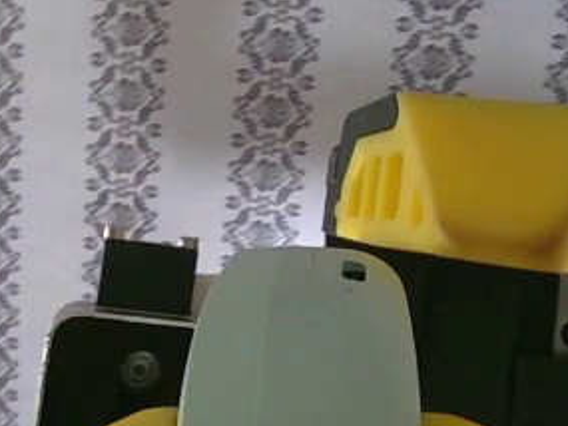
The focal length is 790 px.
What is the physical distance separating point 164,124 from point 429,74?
0.798 ft

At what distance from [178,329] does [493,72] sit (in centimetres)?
56.1

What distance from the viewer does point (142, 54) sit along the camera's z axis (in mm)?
700

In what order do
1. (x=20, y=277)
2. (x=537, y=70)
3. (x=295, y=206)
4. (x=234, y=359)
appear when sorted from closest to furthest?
(x=234, y=359) → (x=537, y=70) → (x=295, y=206) → (x=20, y=277)

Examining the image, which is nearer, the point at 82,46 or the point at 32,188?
the point at 82,46

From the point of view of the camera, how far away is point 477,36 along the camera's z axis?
669mm

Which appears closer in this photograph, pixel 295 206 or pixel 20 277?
pixel 295 206

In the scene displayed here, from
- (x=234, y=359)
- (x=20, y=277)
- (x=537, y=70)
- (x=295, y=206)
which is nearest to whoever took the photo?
(x=234, y=359)

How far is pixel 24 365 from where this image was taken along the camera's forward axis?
809mm

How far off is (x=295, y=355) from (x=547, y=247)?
0.180ft

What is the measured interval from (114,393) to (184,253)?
0.036 m

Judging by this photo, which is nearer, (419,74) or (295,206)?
(419,74)

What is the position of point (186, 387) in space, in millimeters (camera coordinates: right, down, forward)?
(-11, 19, 87)

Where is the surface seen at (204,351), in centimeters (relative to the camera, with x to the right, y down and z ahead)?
(-0.9, 1.6, 9.0)

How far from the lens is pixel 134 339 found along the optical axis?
17.3 cm

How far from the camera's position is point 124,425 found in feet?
0.294

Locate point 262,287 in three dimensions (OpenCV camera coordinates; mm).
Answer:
(-3, 9, 96)

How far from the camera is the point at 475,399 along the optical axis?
0.170 metres

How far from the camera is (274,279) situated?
9.7cm

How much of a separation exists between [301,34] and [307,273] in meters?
0.606

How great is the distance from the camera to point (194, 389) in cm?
8.7

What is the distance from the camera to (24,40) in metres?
0.705

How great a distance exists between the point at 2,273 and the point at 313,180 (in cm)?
32.5
